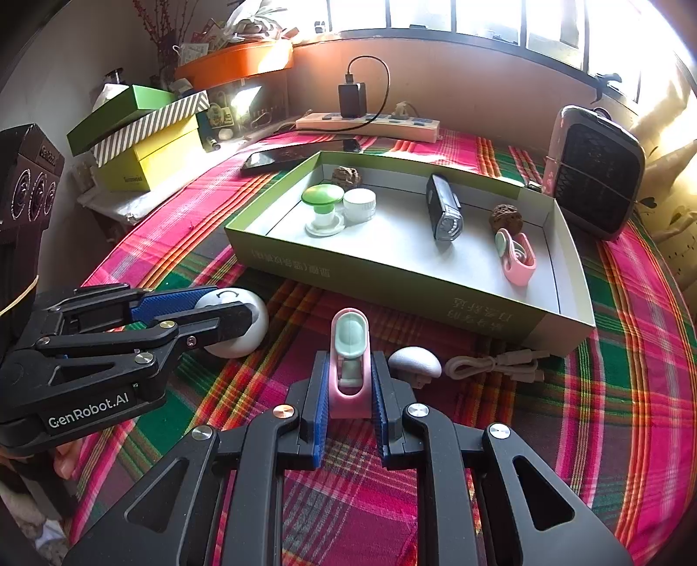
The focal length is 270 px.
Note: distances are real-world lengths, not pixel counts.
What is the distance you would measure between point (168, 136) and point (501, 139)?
63.0 cm

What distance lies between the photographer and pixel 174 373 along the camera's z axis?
0.138m

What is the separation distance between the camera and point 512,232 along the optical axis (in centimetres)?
18.5

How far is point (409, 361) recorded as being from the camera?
0.378 feet

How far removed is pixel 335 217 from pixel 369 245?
0.041 m

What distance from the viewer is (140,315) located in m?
0.115

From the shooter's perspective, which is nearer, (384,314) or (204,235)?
(384,314)

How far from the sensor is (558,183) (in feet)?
0.650

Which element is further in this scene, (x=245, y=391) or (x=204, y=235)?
(x=204, y=235)

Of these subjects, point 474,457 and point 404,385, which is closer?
point 474,457

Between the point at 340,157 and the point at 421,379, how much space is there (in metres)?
0.225

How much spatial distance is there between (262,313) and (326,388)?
7.2 cm

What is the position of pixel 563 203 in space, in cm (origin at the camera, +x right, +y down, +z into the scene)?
(23.3, -9.5, 20.5)

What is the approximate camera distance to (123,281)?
20.0cm

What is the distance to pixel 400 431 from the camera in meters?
0.073

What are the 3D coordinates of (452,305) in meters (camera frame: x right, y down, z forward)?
(0.056, 0.007, 0.134)

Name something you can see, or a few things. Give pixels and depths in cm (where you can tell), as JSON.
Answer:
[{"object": "black bike light", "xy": [443, 209], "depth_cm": 17.9}, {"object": "open green-walled box", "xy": [392, 288], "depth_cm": 14.4}, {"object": "coiled white cable", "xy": [496, 366]}, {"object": "white cap", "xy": [359, 205], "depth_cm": 20.6}, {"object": "green-topped stand", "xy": [322, 205], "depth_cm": 18.8}]

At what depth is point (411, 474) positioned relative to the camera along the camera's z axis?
0.100m
